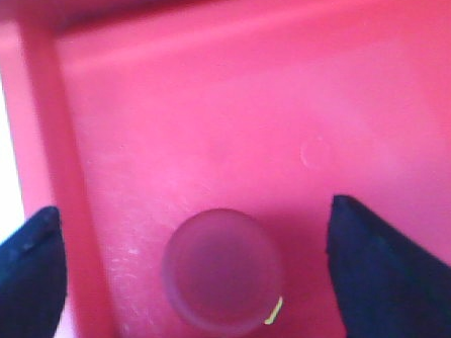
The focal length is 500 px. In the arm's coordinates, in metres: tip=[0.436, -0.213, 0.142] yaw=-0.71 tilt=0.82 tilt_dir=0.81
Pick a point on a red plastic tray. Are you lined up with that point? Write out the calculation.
Red plastic tray: pixel (357, 74)
Going straight down, the gripper lands at: (198, 266)
Gap right in the picture ~ 0.089 m
Gap up in the picture ~ 0.105 m
Picture right, in the arm's axes = (cos(yaw), sin(yaw)) = (cos(-0.71), sin(-0.71)) = (0.758, -0.652)
Picture up, in the arm's axes = (-sin(yaw), cos(yaw)) = (0.652, 0.758)
Move = gap right * picture right + gap up * picture up = 0.089 * (0.758, -0.652) + 0.105 * (0.652, 0.758) = (0.136, 0.022) m
Goal = tip + move = (0.436, -0.213) + (0.136, 0.022) = (0.572, -0.191) m
Distance to move = sqrt(0.136**2 + 0.022**2) = 0.138 m
Lined up (within 0.02 m)? 0.138 >= 0.02, so no
